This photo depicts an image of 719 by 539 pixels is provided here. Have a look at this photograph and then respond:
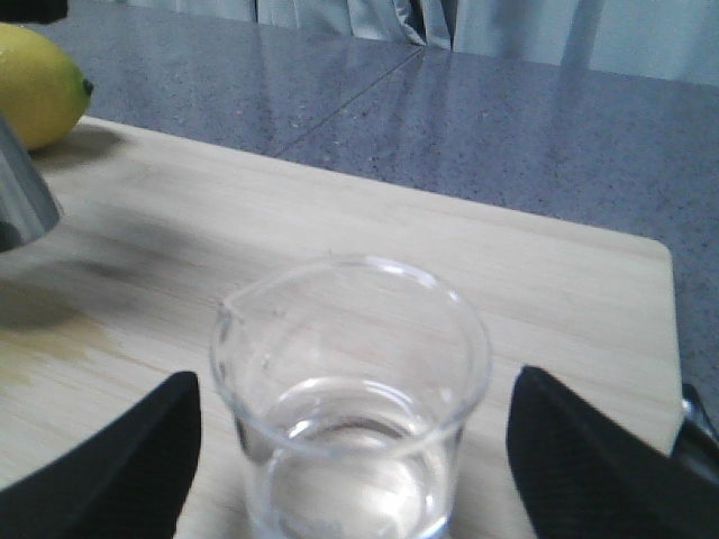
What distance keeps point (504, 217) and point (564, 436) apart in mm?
167

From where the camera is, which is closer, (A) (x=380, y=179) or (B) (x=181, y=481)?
(B) (x=181, y=481)

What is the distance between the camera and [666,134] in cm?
38.6

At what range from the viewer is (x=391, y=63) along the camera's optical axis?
1.665 feet

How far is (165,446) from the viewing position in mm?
94

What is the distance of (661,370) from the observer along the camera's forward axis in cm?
17.2

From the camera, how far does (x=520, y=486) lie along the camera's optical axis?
11.2cm

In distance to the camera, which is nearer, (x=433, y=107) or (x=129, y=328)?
(x=129, y=328)

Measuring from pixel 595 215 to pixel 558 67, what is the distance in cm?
27.7

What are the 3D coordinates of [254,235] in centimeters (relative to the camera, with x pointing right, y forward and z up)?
(-4.6, 23.0, 0.9)

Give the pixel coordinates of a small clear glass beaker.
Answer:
(351,398)

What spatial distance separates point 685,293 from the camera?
235 mm

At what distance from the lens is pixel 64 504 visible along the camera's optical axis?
2.70 inches

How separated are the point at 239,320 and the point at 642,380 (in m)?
0.123

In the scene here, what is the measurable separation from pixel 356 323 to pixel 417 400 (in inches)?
1.46

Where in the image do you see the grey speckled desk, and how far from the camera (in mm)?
[449,112], 408 mm

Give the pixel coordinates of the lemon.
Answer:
[39,84]

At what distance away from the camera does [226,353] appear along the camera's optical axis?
14.5 centimetres

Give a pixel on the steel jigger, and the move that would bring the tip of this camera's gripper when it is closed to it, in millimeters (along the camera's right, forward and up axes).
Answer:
(20, 202), offset (-105, 51, 48)

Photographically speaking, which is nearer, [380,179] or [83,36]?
[380,179]

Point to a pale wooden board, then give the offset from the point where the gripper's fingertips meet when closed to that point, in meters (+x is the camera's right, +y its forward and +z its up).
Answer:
(539, 282), offset (0.065, 0.090, 0.022)

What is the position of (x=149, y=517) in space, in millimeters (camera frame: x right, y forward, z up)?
(-34, 89, -42)
